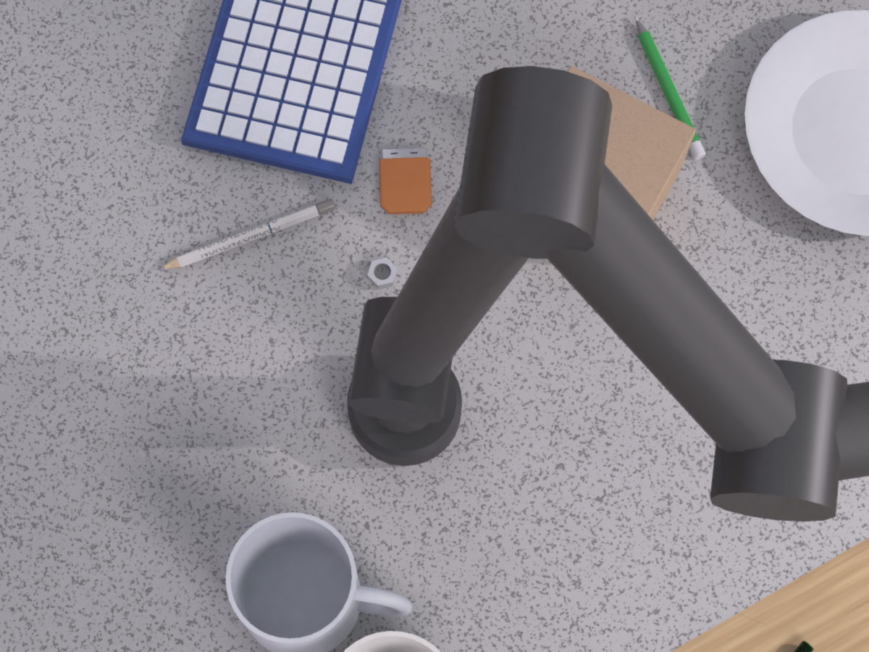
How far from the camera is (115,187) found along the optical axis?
1344 mm

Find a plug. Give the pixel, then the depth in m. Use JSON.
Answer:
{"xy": [405, 181], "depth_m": 1.339}

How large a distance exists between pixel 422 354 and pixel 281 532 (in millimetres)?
235

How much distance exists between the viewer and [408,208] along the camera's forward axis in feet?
4.378

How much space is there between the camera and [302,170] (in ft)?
4.401

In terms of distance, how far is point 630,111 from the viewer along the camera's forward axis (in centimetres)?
127.0

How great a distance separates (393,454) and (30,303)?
0.957 ft

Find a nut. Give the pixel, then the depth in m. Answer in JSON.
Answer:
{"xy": [381, 264], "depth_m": 1.322}

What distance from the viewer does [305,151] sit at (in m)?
1.335

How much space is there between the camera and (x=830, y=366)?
1311mm

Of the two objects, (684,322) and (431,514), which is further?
(431,514)

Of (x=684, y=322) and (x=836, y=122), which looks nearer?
(x=684, y=322)

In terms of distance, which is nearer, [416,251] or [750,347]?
[750,347]

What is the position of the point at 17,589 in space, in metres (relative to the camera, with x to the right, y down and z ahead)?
(-0.290, 0.183, 1.263)

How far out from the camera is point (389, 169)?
4.402ft

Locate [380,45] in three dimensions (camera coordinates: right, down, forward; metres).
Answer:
(-0.040, -0.210, 1.362)

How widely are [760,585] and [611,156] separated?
0.316 metres

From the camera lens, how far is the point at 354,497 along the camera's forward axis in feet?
4.207

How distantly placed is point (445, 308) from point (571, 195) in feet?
0.652
